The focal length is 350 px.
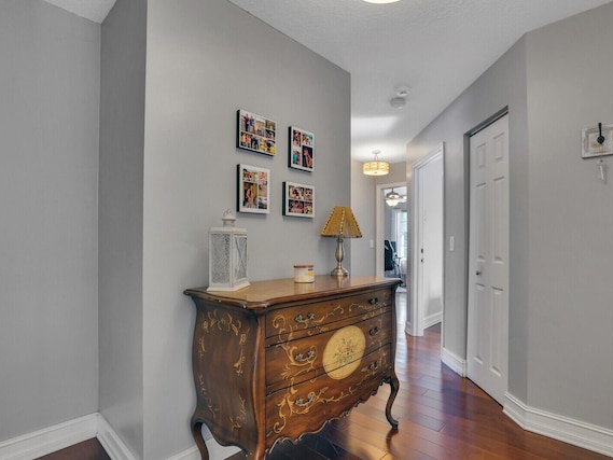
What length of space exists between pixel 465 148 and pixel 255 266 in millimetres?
2169

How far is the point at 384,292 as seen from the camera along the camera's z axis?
2080mm

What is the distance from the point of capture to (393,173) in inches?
232

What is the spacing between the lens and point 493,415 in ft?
7.54

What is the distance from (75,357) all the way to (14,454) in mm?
493

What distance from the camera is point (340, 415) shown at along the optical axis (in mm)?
1763

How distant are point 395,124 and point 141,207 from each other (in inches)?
121

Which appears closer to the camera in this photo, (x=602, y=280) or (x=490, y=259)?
(x=602, y=280)

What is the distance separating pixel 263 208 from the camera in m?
2.03

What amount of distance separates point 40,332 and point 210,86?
1.59m

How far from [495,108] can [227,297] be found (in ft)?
7.64

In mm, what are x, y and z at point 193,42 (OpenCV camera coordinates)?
(-565, -936, 1753)

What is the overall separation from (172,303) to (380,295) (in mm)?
1138

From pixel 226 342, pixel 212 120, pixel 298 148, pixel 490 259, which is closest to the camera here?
pixel 226 342

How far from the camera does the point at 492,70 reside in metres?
2.58

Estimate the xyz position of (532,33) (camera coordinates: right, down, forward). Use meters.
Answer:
(1.40, -1.21, 2.16)

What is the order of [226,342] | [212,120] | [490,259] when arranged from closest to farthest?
[226,342], [212,120], [490,259]

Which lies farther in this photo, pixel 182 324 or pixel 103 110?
pixel 103 110

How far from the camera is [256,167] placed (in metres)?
2.01

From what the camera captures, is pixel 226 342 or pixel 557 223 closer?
pixel 226 342

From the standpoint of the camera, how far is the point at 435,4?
193cm

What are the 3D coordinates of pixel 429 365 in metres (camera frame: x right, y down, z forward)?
(1.14, 1.26, 3.24)

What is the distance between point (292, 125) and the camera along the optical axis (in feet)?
7.37
